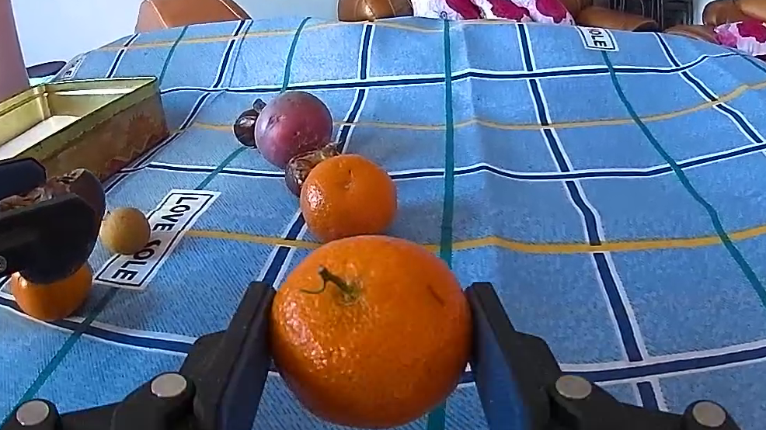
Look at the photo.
If the gripper were lined up over the small orange near (371, 327) but meant to reach the small yellow fruit near (126, 230), which way should it shift in the image, left or right? Return JSON. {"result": "left"}
Suppose the photo fades out column by column, beginning on the right. Is the small yellow fruit near (126, 230) gone before the middle of the picture? Return JSON. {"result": "no"}
If the small yellow fruit near (126, 230) were moved to exactly where the small orange near (371, 327) is, would it look smaller in the photo? Return JSON. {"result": "no"}
